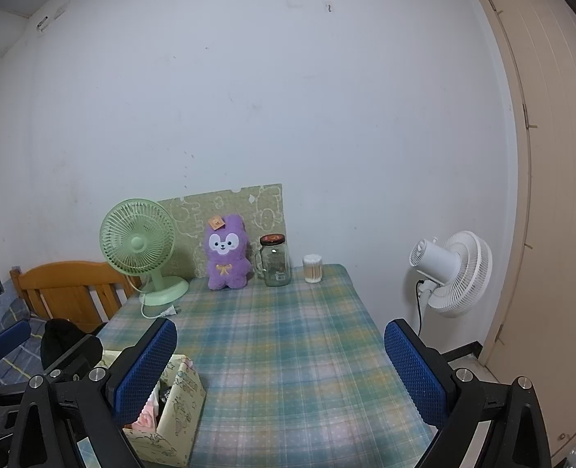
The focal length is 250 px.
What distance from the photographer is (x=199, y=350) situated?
0.467 metres

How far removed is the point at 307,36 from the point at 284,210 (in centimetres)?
59.1

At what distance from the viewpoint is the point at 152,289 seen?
71.0cm

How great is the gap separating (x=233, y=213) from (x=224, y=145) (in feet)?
0.706

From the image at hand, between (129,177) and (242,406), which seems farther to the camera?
(129,177)

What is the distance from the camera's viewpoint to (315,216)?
79.2 cm

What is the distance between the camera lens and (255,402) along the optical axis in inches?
13.15

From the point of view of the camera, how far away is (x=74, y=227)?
28.93 inches

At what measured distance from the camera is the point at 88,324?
2.700ft

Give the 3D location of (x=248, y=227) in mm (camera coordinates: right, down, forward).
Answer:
(-123, -22, 790)

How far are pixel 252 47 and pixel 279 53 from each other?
8.9cm

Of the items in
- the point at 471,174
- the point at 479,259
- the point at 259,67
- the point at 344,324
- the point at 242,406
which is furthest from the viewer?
the point at 471,174

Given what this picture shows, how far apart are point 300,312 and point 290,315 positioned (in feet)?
0.092

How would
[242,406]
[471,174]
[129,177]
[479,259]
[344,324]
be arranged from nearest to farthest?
[242,406] → [344,324] → [479,259] → [129,177] → [471,174]

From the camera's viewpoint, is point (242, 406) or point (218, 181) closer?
point (242, 406)

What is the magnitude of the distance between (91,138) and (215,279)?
0.697 metres

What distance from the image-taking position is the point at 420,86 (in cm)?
68.0

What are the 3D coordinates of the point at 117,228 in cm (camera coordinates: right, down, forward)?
(-43.7, -2.0, 54.2)

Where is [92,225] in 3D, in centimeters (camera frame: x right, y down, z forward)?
(-73.7, -4.6, 74.0)

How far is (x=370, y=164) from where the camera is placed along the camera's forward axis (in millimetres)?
754

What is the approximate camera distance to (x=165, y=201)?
748 mm

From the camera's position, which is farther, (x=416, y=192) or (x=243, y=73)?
(x=416, y=192)

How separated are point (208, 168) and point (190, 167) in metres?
0.059
